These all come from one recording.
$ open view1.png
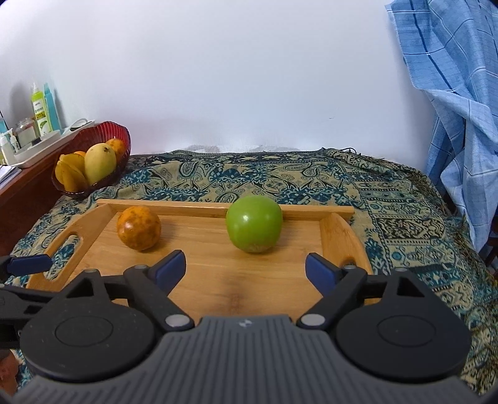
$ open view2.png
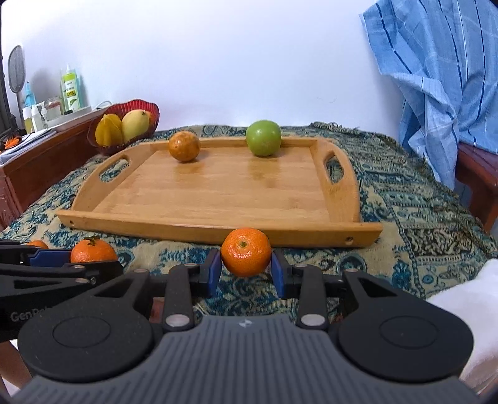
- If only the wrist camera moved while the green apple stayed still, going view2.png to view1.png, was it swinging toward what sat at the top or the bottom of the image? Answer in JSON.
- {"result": "the top"}
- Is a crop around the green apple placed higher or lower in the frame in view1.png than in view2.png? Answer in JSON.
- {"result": "lower"}
